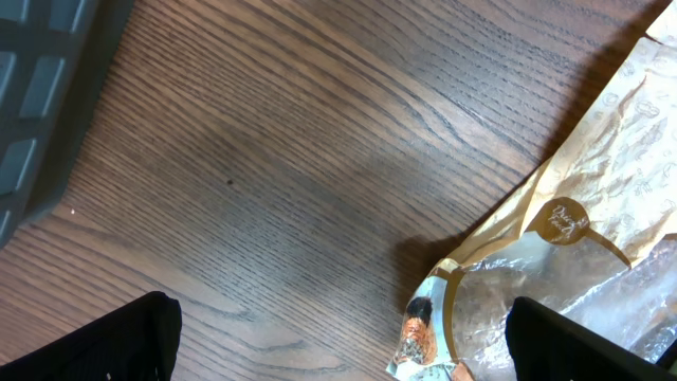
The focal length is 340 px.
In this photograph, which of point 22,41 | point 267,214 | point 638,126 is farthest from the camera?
point 267,214

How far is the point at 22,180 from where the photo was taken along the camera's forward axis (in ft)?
0.497

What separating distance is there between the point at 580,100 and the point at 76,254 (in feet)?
0.980

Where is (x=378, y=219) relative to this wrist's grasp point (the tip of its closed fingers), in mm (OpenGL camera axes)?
(22, 18, -97)

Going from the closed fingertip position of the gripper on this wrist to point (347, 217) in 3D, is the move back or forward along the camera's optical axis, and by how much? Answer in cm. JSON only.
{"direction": "forward", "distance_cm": 9.8}

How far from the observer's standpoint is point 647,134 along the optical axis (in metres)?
0.147

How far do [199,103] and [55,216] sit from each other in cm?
11.7

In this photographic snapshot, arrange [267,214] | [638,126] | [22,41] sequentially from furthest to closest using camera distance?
[267,214] → [638,126] → [22,41]

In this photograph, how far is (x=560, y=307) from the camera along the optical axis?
0.509 ft

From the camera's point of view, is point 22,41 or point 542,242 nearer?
point 22,41

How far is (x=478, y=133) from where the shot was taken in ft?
0.585

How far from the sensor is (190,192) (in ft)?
0.642

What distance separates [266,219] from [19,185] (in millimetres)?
112

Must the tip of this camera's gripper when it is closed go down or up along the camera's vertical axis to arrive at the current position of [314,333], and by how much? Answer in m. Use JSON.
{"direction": "down", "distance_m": 0.054}

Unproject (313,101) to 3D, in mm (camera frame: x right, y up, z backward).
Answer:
(-14, 47, -180)

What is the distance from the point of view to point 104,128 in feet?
0.625

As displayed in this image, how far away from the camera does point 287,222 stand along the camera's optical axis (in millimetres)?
196

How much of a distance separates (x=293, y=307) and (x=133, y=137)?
134mm

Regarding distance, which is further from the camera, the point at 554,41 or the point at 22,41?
the point at 554,41

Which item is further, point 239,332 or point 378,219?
point 239,332

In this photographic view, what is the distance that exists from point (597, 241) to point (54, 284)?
306mm

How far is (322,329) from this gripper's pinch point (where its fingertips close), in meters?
0.126

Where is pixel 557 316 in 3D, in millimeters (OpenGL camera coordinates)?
(50, -29, -79)

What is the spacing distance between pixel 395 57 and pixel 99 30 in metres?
0.142

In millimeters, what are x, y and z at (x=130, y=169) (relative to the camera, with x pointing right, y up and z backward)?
(-120, 12, -195)

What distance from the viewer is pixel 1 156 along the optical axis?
13.2 cm

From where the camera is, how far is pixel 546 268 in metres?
0.164
